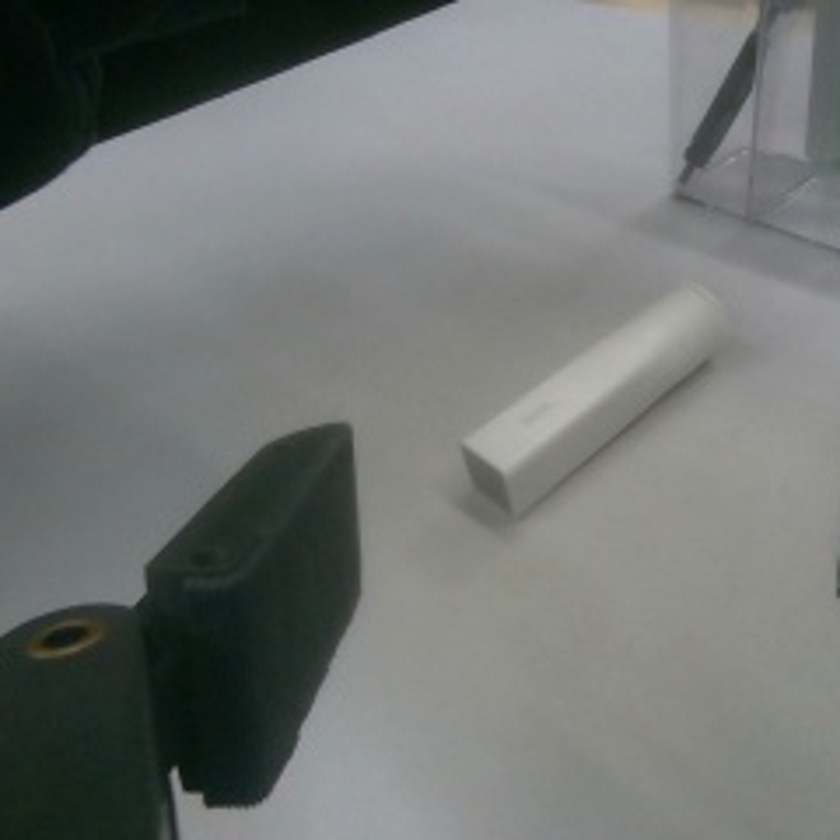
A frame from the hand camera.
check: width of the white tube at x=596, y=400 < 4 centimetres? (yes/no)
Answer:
yes
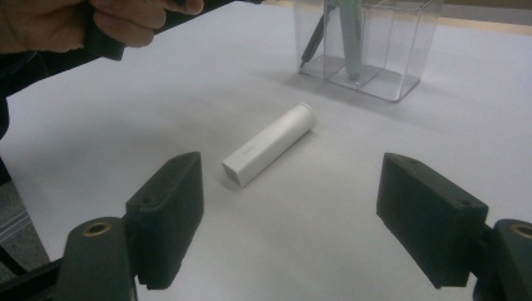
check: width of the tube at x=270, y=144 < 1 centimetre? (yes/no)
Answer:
no
